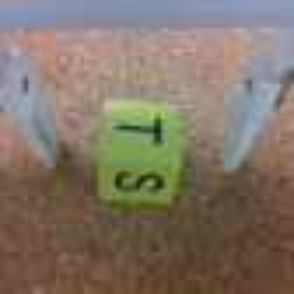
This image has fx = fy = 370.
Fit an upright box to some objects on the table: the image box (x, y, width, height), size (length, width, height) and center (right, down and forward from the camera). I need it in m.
yellow-green letter cube: [98, 98, 84, 105]; [0.067, 0.034, 0.034]; [-0.002, -0.010, 0.181] m

